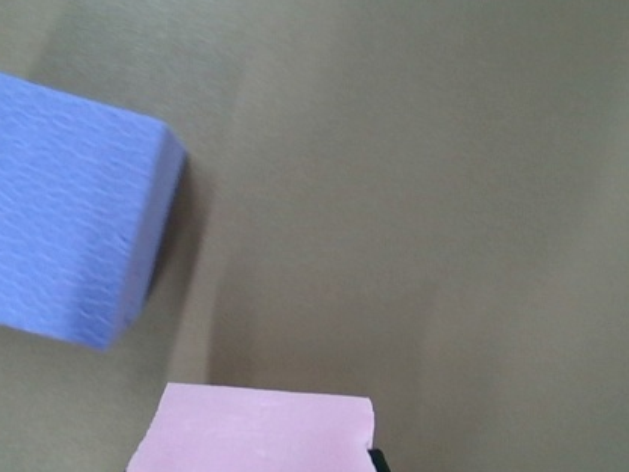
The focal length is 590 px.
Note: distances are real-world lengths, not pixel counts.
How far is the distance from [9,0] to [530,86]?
18.2 cm

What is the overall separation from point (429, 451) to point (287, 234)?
9.8 cm

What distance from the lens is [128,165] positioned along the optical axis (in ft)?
0.472

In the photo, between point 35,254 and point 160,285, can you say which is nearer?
point 35,254

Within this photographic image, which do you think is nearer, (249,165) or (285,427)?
(285,427)

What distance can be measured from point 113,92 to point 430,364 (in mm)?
149

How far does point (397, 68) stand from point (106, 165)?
11.2cm

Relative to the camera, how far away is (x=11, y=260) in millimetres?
141

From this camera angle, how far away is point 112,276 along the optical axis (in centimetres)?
14.5

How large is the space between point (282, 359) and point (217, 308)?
0.030 m

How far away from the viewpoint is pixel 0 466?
20.0 centimetres

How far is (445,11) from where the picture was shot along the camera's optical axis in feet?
0.691

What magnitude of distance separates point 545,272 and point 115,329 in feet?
0.509

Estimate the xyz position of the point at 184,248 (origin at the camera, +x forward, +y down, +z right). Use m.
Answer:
(0.204, 0.004, -0.046)

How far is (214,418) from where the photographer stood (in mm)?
148

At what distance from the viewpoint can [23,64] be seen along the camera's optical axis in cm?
19.5

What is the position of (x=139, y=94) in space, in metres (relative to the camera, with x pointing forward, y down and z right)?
(0.200, -0.048, -0.060)

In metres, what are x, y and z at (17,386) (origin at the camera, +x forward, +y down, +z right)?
(0.199, 0.053, -0.105)

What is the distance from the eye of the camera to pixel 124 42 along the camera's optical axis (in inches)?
7.80

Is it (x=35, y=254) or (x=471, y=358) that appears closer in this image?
(x=35, y=254)

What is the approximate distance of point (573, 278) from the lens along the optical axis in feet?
0.727
